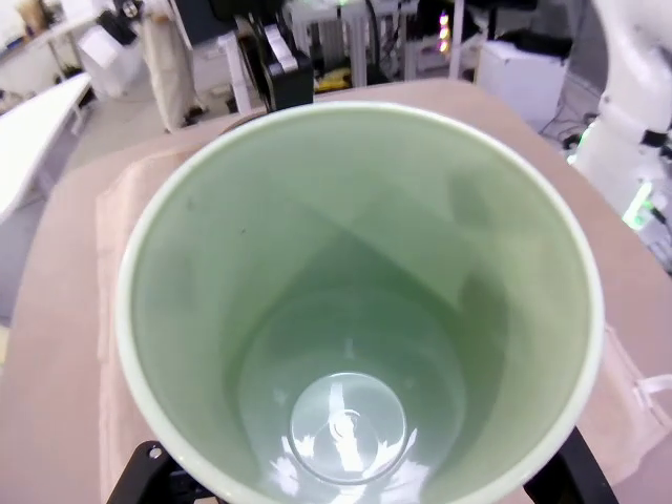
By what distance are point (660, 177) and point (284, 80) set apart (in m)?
0.559

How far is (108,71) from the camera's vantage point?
263.6 cm

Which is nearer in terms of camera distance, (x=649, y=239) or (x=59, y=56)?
(x=649, y=239)

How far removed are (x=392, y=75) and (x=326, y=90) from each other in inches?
16.92

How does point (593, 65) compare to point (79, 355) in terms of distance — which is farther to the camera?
point (593, 65)

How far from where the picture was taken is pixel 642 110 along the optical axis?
1.157ft

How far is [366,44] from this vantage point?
180.4 centimetres

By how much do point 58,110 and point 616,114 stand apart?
1.008m

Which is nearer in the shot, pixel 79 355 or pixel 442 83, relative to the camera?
pixel 79 355

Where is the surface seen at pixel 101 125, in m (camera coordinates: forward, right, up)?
(2.475, -1.829, 1.041)

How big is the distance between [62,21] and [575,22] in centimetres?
440.4

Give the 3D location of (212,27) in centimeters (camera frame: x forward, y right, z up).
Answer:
(21.3, -8.1, 15.3)

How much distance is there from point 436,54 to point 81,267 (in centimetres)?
292.8

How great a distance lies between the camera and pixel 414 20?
1.567 m

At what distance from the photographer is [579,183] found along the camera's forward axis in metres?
0.336

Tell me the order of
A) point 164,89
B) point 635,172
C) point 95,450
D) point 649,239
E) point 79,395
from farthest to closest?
point 164,89, point 649,239, point 635,172, point 79,395, point 95,450

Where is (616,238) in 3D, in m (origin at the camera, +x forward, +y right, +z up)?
(0.286, 0.262, 0.018)

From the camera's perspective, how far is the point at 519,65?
161.3cm

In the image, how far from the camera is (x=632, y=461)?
0.546 ft

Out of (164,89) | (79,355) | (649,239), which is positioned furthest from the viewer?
(164,89)

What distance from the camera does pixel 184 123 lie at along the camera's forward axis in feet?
7.128

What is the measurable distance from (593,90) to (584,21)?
61.8 centimetres

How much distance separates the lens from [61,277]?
0.291 meters
